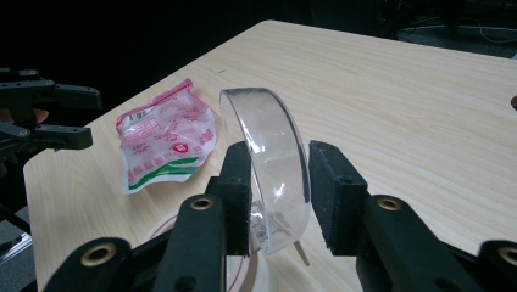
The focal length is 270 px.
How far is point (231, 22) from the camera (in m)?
1.21
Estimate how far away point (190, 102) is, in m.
0.41
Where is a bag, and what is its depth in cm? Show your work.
Pixel: (165, 138)
Opposite edges: (121, 165), (213, 114)
Size in the image = √((213 − 121)² + (165 − 114)²) = 105 px
Real size ≈ 13.8 cm
Distance = focal length × real size ÷ size in the image = 270 × 13.8 ÷ 105 = 35.5 cm
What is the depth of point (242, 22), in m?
1.25
